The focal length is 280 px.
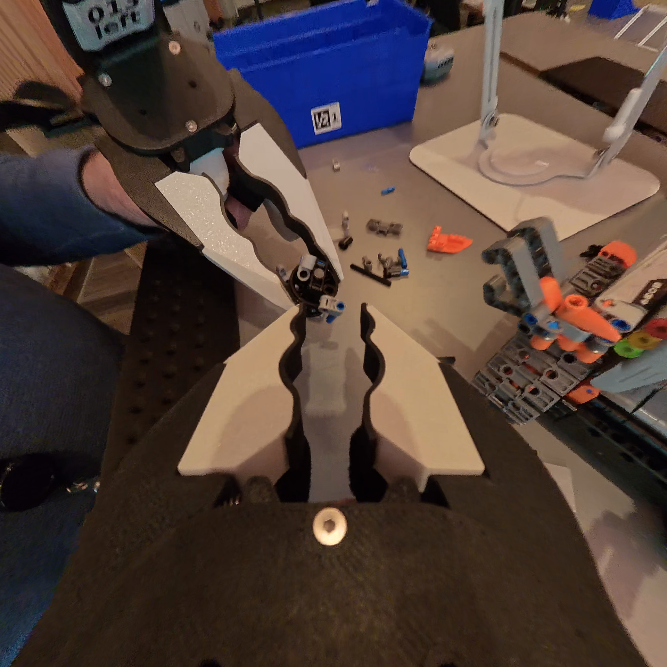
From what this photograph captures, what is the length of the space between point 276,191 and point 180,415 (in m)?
0.139

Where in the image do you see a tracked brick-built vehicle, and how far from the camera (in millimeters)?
(563, 324), 121 millimeters

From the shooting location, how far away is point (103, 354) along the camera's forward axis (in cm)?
24.7

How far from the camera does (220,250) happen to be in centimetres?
15.4

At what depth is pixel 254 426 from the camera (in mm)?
72

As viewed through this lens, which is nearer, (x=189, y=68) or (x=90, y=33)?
(x=90, y=33)

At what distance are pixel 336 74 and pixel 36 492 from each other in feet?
1.632

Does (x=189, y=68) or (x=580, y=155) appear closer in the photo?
(x=189, y=68)

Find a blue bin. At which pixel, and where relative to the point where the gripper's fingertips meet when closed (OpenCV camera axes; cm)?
(324, 72), offset (-1.1, -30.9, 19.5)

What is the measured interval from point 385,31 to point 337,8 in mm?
82

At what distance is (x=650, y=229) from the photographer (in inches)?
10.09

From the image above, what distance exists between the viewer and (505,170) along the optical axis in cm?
31.3

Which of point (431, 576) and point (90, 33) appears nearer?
point (431, 576)

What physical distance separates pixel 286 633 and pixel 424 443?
0.143 ft

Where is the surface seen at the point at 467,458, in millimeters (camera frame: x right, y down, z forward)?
(31, 29, 65)

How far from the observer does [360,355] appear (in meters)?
0.232

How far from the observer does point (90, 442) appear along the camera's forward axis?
213mm

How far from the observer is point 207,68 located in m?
0.154

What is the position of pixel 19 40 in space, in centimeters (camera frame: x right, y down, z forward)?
(-46.9, -43.8, 41.8)
